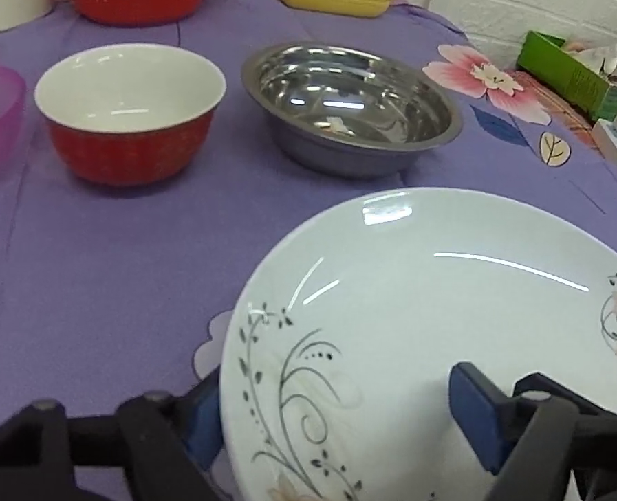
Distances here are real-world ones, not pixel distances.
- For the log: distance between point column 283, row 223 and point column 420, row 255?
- 10.2 cm
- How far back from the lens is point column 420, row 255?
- 19.3 cm
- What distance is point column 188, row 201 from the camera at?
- 27.6 cm
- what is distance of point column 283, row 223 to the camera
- 27.7 cm
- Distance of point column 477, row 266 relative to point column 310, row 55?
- 21.7 cm
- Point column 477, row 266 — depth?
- 19.7 cm
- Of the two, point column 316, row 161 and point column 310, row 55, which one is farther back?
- point column 310, row 55
